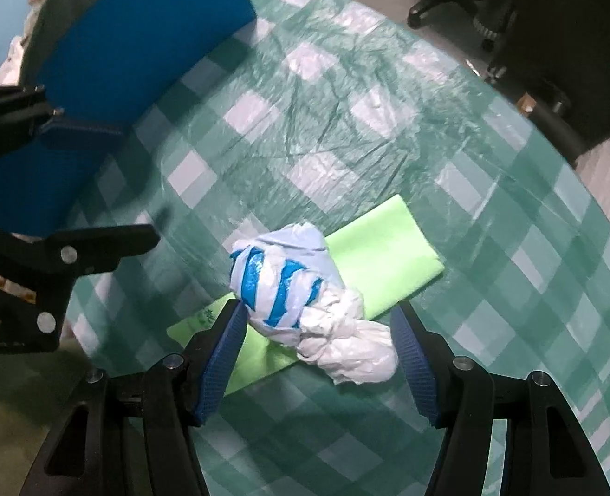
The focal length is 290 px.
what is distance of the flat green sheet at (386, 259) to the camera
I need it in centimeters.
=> 15.2 centimeters.
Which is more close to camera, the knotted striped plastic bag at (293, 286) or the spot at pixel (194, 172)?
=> The knotted striped plastic bag at (293, 286).
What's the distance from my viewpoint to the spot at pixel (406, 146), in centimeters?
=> 15.5 centimeters.
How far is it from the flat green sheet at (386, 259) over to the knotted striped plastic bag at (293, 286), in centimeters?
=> 6.2 centimeters.
